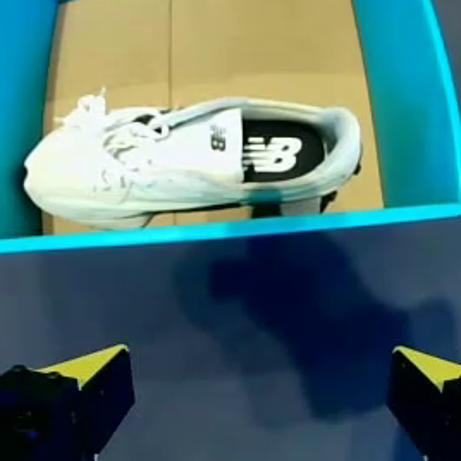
The true width of the white shoe at column 186, row 160 is 8 centimetres.
The camera depth at the white shoe at column 186, row 160 is 24 centimetres.
